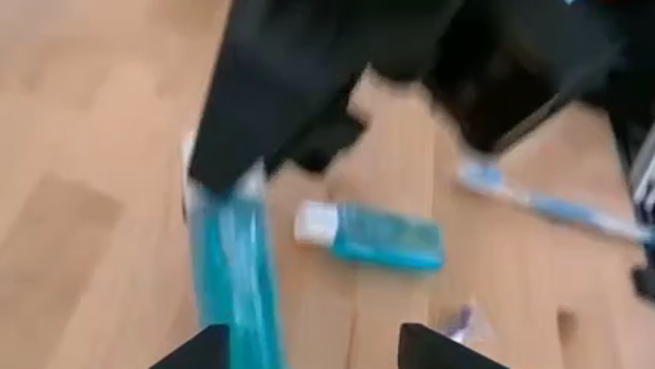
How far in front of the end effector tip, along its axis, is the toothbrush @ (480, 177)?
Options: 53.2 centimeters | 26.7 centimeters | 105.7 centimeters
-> 26.7 centimeters
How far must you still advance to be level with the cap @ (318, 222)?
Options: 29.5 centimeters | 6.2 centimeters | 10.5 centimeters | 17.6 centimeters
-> 17.6 centimeters
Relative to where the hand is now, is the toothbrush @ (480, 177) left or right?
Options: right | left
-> right
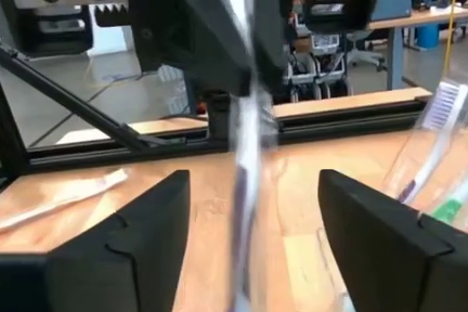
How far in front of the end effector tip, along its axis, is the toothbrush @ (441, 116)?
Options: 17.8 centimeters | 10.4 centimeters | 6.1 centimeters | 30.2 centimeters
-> 10.4 centimeters
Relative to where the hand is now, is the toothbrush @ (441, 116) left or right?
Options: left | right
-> right
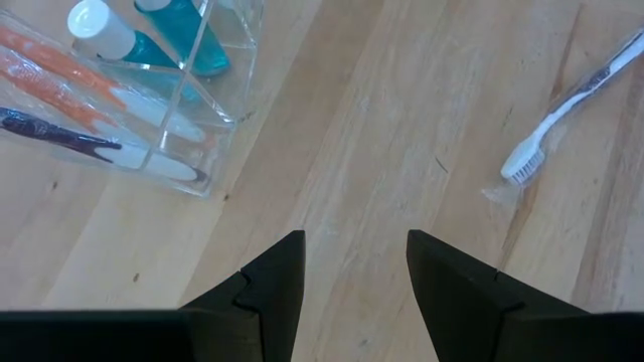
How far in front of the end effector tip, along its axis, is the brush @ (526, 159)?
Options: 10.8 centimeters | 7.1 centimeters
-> 10.8 centimeters
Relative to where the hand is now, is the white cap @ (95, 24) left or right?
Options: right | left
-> left
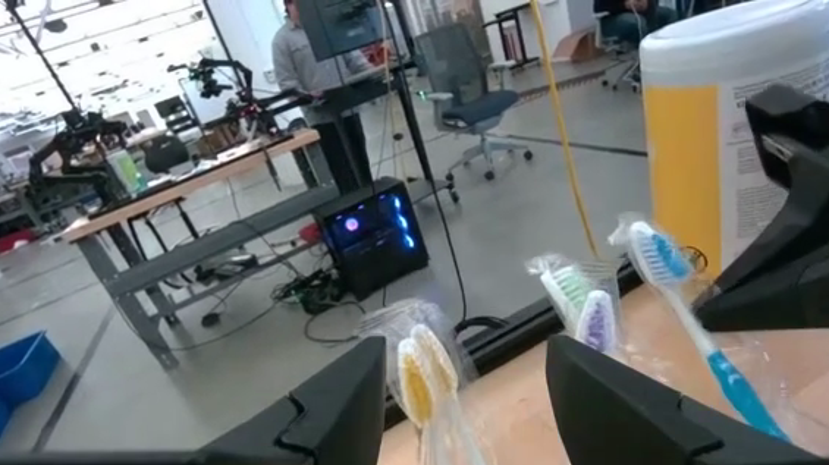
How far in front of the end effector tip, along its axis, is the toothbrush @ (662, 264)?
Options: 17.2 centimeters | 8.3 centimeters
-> 8.3 centimeters
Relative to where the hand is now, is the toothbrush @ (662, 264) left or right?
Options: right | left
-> right
